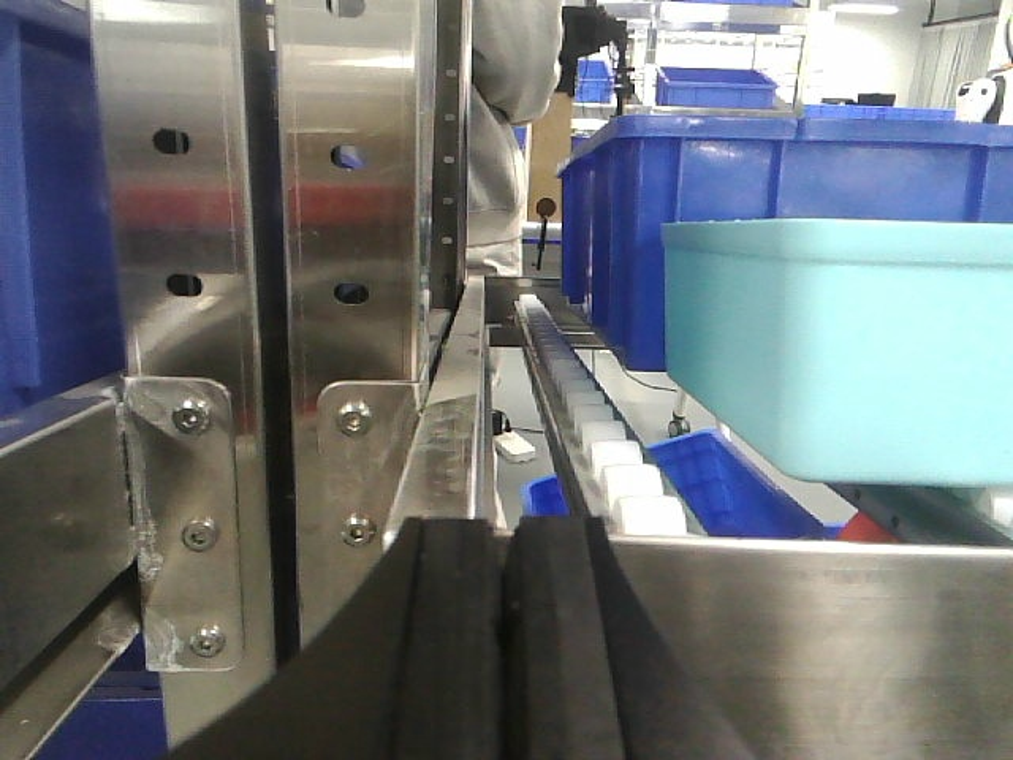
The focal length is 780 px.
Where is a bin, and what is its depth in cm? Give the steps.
Position in the image: (839, 347)
Edge pixels: (837, 220), (837, 482)
Size in pixels = 482 − 220 = 262 px
Real size ≈ 10.7 cm
Distance = focal length × real size ÷ size in pixels = 780 × 10.7 ÷ 262 = 31.9 cm
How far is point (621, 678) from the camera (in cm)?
7.8
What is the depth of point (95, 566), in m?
0.290
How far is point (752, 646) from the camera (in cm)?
20.5
